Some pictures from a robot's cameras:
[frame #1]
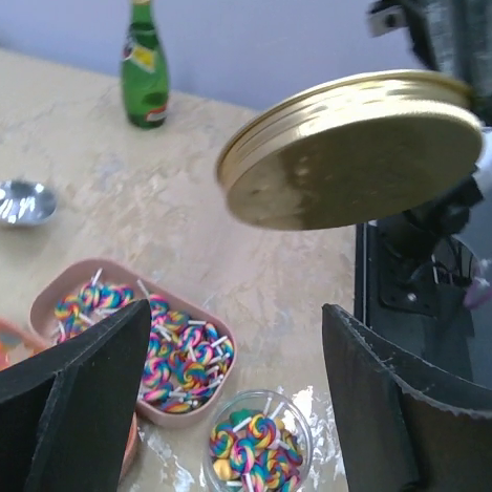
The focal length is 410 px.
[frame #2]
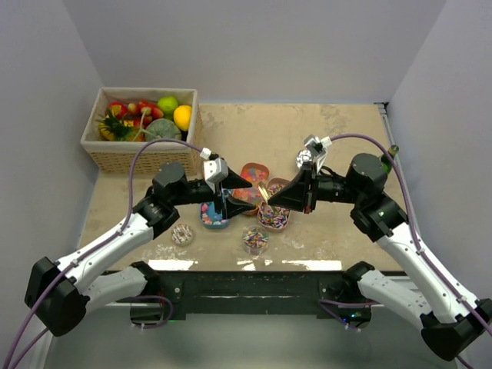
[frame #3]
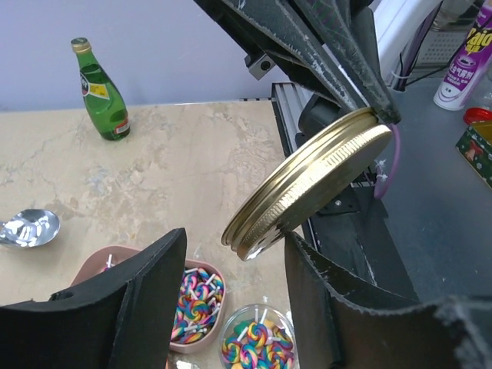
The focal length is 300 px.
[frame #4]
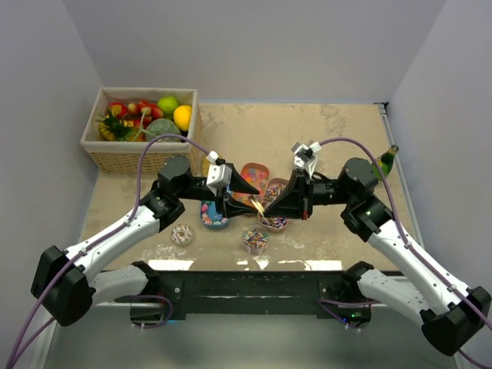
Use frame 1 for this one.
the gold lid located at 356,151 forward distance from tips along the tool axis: 1 centimeter
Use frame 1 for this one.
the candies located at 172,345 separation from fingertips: 26 centimeters
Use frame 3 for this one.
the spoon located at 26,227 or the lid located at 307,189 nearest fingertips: The lid
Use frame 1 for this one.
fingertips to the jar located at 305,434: 24 centimeters
